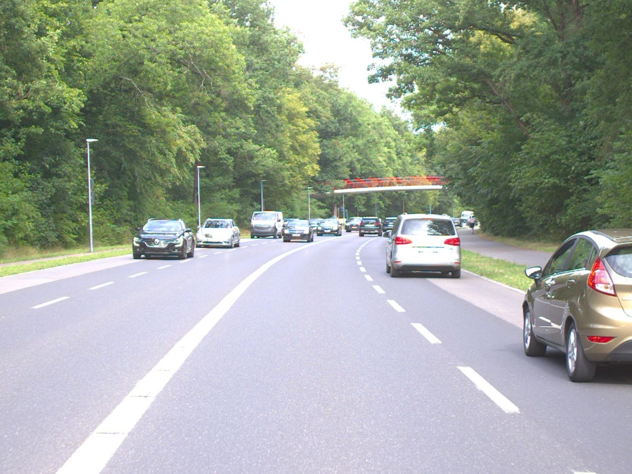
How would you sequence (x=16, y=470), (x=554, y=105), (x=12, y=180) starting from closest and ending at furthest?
1. (x=16, y=470)
2. (x=12, y=180)
3. (x=554, y=105)

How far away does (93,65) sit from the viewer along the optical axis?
238 ft

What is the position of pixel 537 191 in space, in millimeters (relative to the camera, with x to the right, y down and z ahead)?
(11292, -2311, 72346)

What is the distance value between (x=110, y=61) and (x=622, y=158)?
88.9ft

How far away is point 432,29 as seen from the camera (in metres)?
74.5

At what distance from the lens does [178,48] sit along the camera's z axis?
7240 centimetres

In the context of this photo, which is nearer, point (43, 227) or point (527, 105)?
point (43, 227)

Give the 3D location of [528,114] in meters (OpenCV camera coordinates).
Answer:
(10.76, -6.17, 71.82)

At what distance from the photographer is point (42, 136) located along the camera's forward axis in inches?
2674

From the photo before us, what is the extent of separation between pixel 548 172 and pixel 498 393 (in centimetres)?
5266

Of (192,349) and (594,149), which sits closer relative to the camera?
(192,349)

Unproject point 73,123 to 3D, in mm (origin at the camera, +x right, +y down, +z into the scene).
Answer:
(-11284, -5220, 65524)

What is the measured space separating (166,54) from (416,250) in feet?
132

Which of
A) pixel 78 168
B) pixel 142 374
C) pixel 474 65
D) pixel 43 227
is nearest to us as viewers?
pixel 142 374

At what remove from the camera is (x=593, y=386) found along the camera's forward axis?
13.1m

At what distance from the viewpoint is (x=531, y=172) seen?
65.6 metres

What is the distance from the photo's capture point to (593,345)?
514 inches

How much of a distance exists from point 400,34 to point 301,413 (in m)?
65.0

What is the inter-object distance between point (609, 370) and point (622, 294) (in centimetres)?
67

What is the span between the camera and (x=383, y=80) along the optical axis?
247 ft

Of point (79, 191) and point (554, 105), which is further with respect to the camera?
point (554, 105)

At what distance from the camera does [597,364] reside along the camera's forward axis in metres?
12.8

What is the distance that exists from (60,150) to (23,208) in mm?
10259
